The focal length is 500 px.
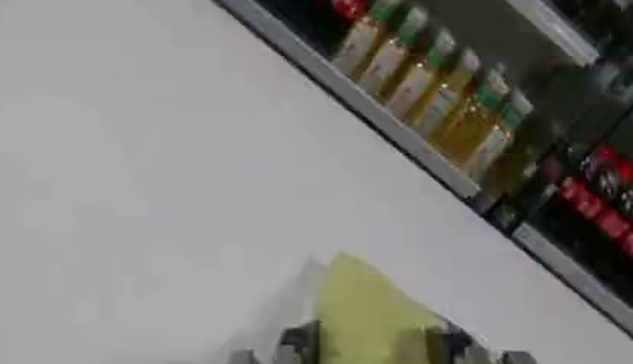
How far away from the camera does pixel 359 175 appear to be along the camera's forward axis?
1.460 feet

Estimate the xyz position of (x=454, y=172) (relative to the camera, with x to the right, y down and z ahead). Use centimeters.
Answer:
(30.1, -2.0, 107.7)

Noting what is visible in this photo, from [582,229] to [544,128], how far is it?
0.906 feet

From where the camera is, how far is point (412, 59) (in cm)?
107.5

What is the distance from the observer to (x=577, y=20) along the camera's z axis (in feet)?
3.344

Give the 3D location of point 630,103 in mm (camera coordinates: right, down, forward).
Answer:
(586, -146, 911)

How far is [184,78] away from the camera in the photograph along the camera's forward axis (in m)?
0.371

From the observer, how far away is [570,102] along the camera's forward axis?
98.4cm

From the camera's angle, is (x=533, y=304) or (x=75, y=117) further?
(x=533, y=304)

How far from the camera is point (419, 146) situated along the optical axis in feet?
3.545

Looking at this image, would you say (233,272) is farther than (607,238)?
No

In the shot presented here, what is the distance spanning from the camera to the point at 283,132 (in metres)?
0.407

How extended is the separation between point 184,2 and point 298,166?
242 mm

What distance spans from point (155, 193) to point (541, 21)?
990 mm

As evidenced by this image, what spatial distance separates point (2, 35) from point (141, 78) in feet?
0.256

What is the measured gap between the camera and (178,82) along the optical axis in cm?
35.6

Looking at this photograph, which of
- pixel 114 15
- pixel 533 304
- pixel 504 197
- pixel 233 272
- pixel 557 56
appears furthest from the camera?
pixel 557 56

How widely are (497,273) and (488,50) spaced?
965 millimetres

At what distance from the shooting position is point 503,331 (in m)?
0.376

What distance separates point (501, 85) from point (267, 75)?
718mm

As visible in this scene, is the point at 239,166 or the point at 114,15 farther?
the point at 114,15

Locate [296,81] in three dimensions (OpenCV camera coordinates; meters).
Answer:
(-0.020, -0.107, 0.548)

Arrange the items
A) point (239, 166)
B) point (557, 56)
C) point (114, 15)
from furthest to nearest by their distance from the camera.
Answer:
point (557, 56) > point (114, 15) > point (239, 166)
